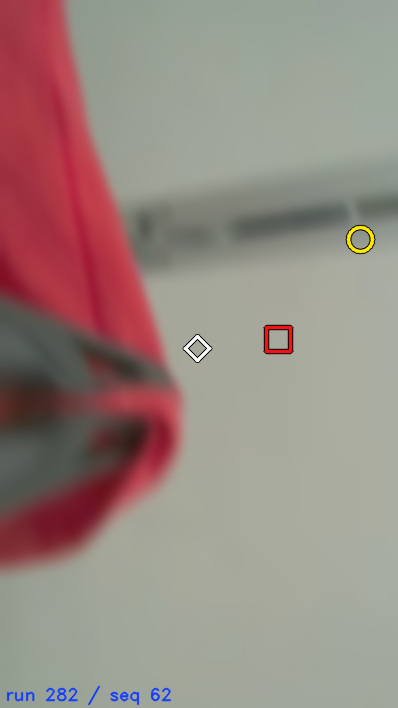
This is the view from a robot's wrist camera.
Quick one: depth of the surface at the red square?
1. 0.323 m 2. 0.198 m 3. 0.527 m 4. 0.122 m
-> 3
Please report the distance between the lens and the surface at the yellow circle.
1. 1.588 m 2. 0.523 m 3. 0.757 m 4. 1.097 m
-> 2
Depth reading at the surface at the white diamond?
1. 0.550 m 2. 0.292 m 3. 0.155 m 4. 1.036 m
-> 1
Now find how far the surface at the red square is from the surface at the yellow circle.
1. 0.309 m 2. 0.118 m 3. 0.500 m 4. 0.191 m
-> 2
